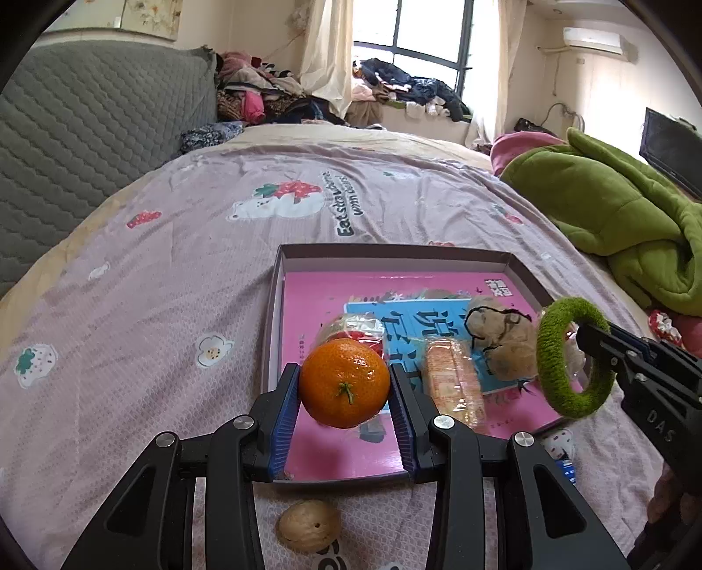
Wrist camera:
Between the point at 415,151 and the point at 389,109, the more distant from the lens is the point at 389,109.
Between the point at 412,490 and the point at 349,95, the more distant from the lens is the point at 349,95.
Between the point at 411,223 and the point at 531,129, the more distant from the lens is the point at 531,129.
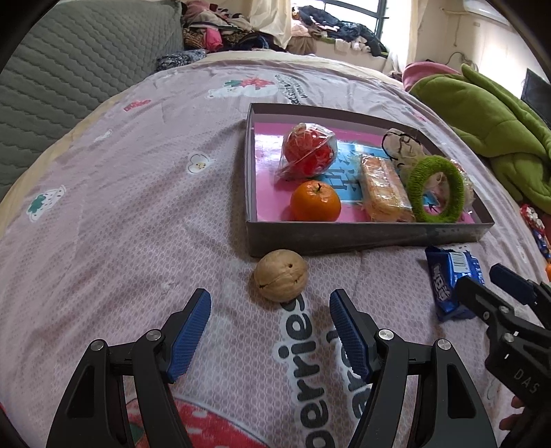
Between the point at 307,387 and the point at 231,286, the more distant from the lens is the point at 231,286.
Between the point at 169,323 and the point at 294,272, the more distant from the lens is the point at 294,272.
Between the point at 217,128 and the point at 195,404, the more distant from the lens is the point at 217,128.
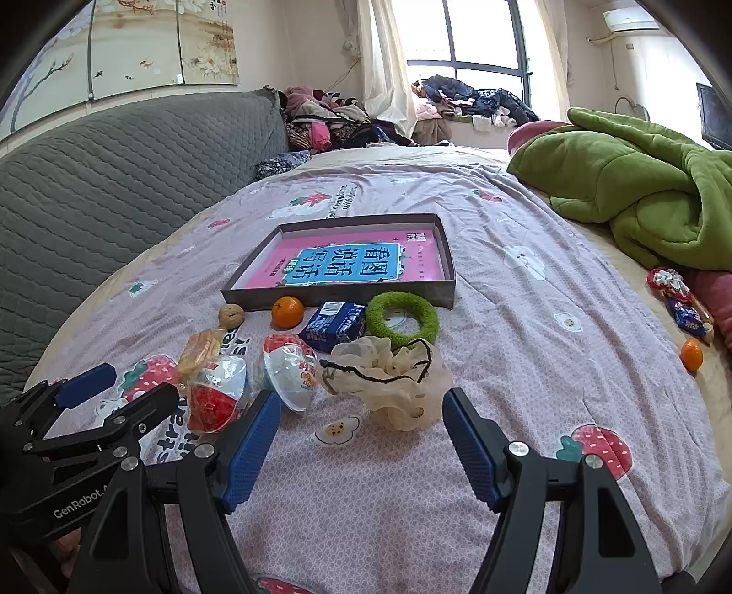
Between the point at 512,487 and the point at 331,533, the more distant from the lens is the point at 331,533.
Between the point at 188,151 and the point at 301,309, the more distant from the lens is the point at 188,151.
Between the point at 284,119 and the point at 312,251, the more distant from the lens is the point at 284,119.
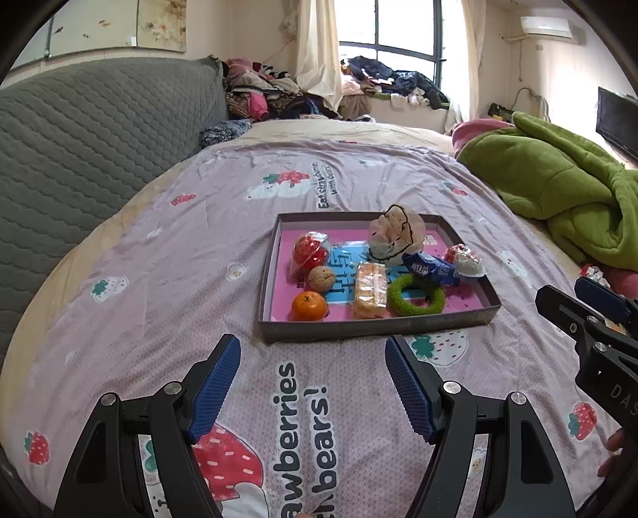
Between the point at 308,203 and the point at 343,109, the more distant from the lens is the point at 343,109.
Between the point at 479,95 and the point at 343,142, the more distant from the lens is the point at 479,95.
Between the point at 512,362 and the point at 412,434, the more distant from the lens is the point at 512,362.
